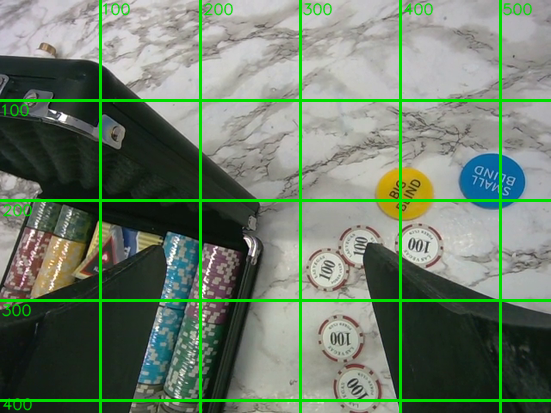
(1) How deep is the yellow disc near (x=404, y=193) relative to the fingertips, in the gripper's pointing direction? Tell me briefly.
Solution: Roughly 13.2 centimeters ahead of the tips.
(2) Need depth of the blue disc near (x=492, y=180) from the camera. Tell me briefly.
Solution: Estimated at 29.2 centimeters.
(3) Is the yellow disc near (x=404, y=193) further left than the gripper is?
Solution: No.
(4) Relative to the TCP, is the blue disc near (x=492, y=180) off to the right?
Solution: Yes.
